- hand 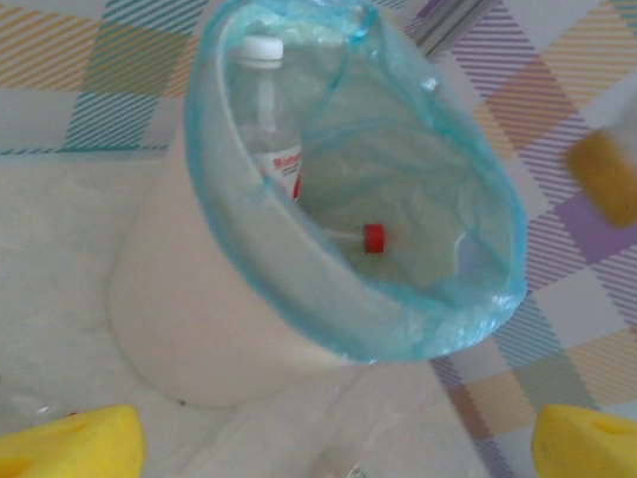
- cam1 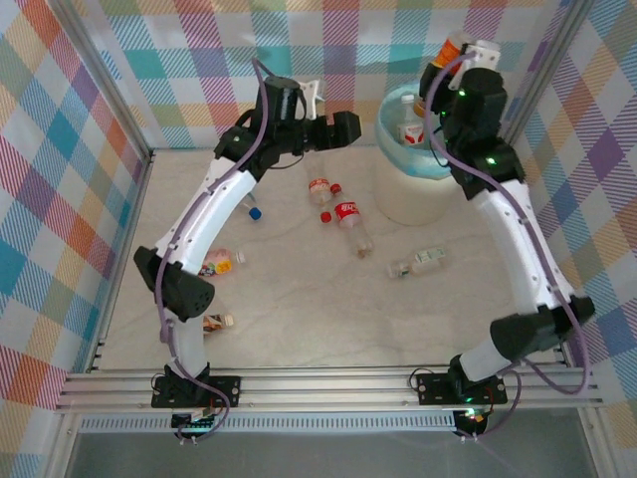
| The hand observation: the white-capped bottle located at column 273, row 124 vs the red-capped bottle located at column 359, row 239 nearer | white-capped bottle |
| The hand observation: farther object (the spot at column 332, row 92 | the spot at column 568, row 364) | spot at column 568, row 364 |
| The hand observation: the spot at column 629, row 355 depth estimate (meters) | 0.564 |
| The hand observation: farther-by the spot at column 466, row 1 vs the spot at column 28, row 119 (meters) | 0.138 |
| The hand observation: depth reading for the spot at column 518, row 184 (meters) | 0.627 |
